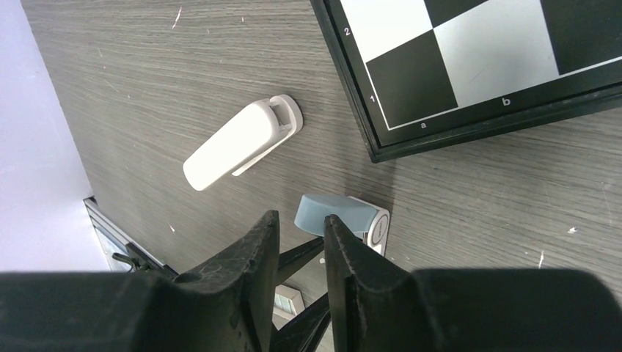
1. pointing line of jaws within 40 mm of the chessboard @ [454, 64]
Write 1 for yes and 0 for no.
0
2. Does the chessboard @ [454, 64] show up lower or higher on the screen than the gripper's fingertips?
Higher.
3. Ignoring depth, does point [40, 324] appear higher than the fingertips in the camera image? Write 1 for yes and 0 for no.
0.
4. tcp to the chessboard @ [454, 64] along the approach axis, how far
39 mm.
